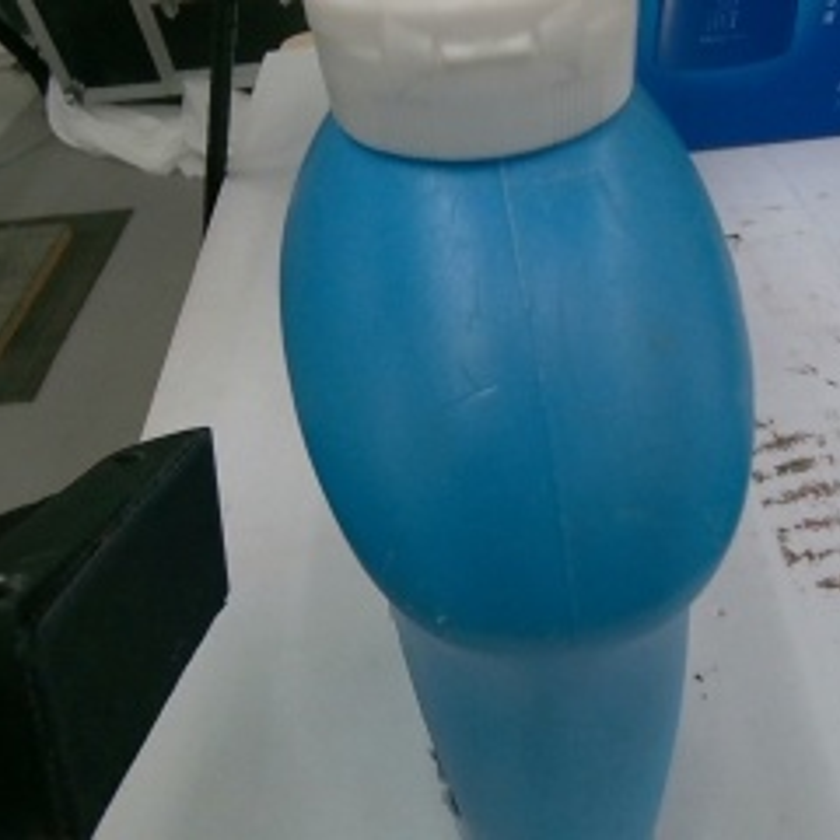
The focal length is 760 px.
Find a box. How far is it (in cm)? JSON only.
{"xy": [764, 71], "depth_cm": 37.2}
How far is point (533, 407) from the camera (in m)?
0.072
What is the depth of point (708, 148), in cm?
40.0
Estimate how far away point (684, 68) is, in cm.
36.9
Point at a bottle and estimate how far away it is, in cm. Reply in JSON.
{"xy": [516, 330], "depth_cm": 7.1}
